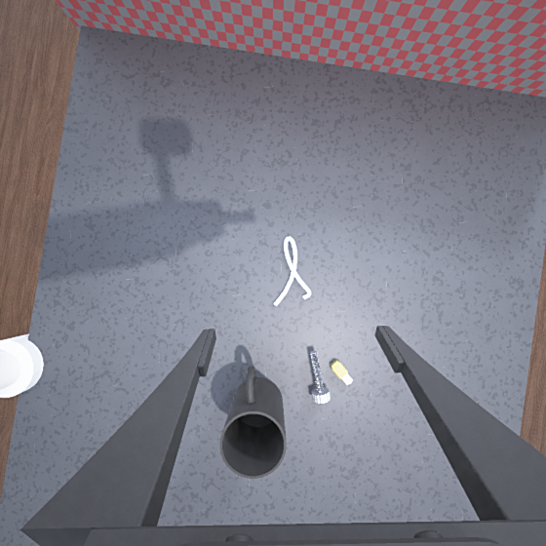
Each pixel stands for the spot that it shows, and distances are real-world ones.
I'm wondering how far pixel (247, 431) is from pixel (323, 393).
5.2 in

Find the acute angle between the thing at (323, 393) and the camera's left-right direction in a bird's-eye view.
80 deg

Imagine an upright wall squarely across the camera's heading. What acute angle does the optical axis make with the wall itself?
1 deg

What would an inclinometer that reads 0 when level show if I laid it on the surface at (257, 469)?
90 deg

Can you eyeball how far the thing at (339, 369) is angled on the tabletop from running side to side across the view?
50 deg

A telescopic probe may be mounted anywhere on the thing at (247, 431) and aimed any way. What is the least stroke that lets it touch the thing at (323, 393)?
1.9 in

